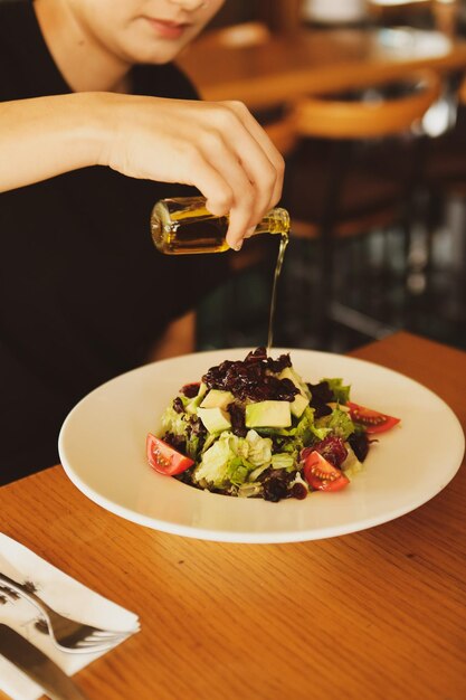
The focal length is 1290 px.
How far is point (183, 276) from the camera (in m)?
1.32
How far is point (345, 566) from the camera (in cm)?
86.3
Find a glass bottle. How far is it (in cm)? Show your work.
Position in the image: (201, 226)
Edge pixels: (151, 227), (288, 225)
Size in pixels = sqrt((288 - 151)^2 + (227 - 225)^2) = 137 px
Actual size ≈ 10.0 cm
Distance from the camera = focal length * actual size / size in pixels = 1290 * 10.0 / 137 = 94.2 cm
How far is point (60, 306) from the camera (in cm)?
121.0
